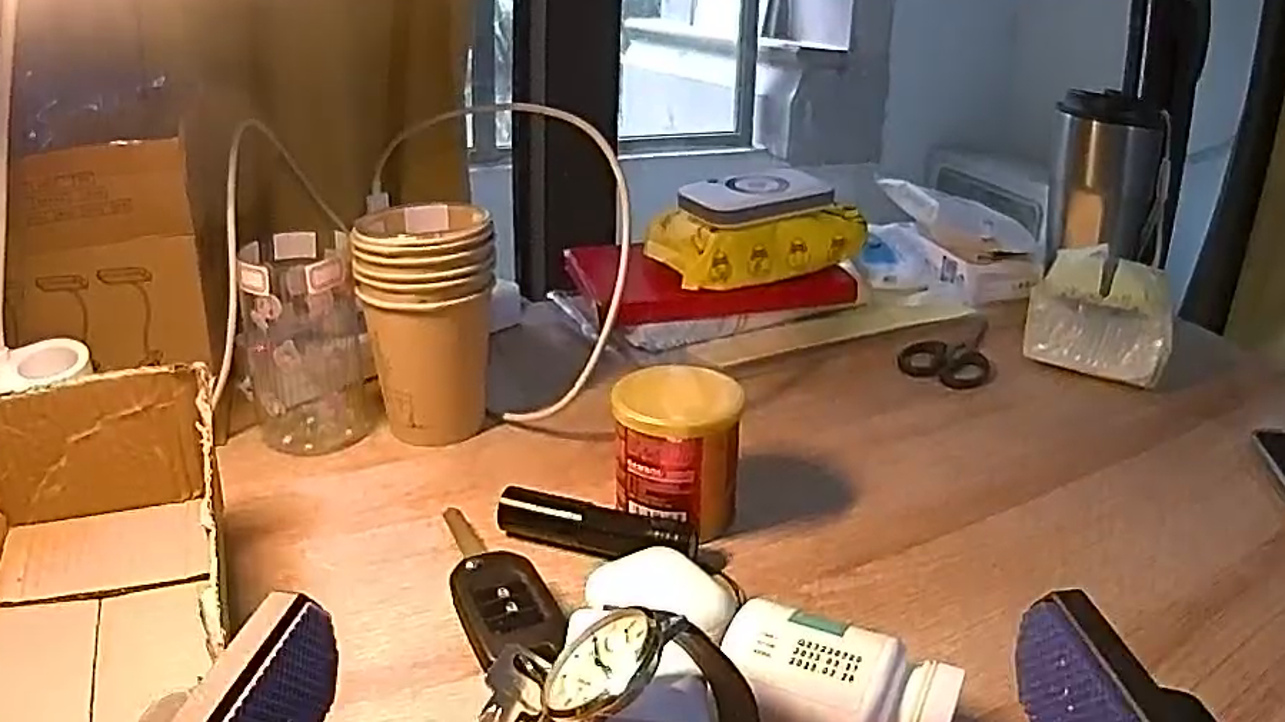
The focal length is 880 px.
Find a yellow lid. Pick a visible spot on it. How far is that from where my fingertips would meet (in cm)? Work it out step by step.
Where the fingertips would meet: pixel (680, 589), depth ≈ 12.9 cm
Yellow lid: pixel (668, 399), depth ≈ 37.4 cm
Forward = object depth - fingertip depth = 37.4 - 12.9 = 24.5 cm
Right of the fingertips ≈ -0.3 cm
Down from the fingertips ≈ -1.4 cm
Straight-line distance = √(forward² + right² + down²) = √(24.5² + (-0.3)² + (-1.4)²) = 24.5 cm
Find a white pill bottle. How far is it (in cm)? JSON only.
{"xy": [842, 691], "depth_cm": 25.1}
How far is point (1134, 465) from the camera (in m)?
0.43
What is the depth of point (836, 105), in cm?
241.1
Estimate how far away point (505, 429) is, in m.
0.47
